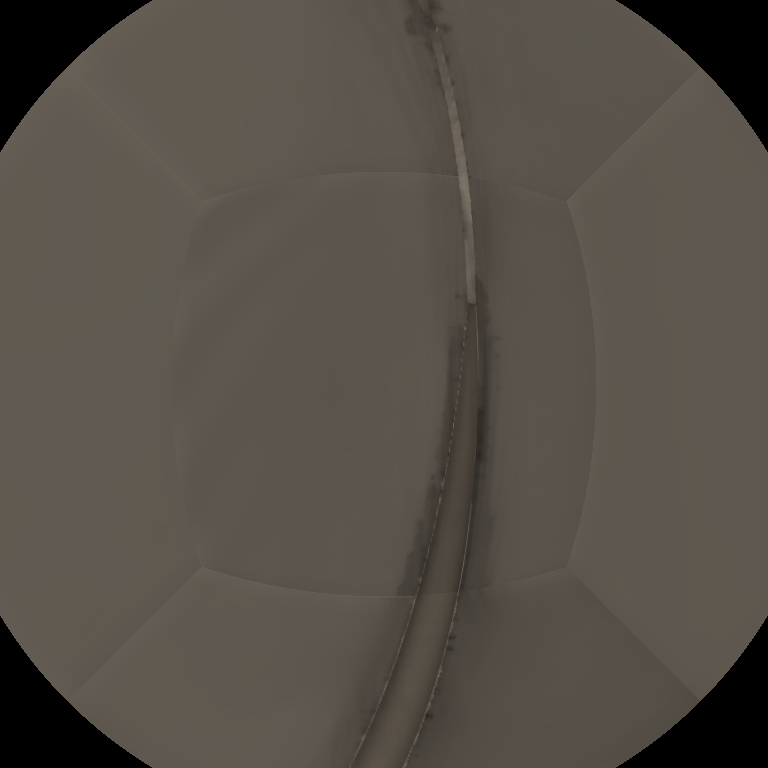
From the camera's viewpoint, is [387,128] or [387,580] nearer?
[387,128]

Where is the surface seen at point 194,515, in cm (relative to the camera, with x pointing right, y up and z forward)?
(-3.9, -2.7, 4.1)

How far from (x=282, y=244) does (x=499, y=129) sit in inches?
7.53

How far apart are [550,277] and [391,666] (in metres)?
0.53

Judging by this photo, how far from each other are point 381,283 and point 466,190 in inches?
93.74

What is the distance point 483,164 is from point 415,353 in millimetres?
322

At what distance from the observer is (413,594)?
367 millimetres

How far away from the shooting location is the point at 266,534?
0.204ft

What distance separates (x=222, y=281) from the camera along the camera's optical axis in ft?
0.15

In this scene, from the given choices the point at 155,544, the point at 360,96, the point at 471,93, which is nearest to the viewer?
the point at 155,544

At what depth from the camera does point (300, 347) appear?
0.08 meters

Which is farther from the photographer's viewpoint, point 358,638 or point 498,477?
point 498,477

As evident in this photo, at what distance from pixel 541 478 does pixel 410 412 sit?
143mm

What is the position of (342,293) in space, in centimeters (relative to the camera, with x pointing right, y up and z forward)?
(-1.6, 3.5, 10.0)

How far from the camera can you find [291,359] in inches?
2.89

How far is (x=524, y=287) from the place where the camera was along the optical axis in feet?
0.44

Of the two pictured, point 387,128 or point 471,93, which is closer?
point 387,128

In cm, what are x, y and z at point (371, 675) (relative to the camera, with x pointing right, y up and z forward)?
(-1.3, -30.7, 16.4)

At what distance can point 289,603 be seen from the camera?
0.07 meters

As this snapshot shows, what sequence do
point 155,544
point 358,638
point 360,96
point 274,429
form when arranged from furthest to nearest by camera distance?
point 358,638, point 360,96, point 274,429, point 155,544

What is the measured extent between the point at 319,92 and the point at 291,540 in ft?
0.54

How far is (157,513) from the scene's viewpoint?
0.03 m

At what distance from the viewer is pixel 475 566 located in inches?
9.70
